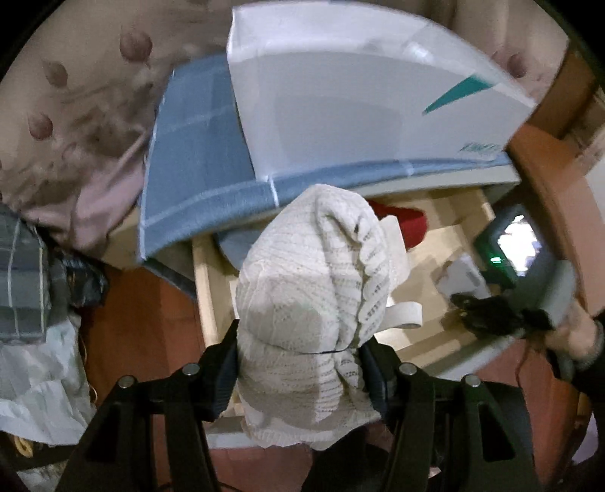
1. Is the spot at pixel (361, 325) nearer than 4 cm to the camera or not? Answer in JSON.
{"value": false}
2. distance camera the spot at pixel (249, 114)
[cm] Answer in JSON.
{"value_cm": 12.5}
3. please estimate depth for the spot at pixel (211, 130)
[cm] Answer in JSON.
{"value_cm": 21.2}
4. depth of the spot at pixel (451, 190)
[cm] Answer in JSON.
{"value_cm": 32.5}
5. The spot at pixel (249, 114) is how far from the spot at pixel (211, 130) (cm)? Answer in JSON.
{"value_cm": 11.8}
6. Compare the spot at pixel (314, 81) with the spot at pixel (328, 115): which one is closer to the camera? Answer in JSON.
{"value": "spot at pixel (314, 81)"}
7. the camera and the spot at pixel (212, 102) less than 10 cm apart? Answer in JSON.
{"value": false}
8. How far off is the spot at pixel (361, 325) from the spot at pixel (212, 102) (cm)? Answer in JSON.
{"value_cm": 29.7}
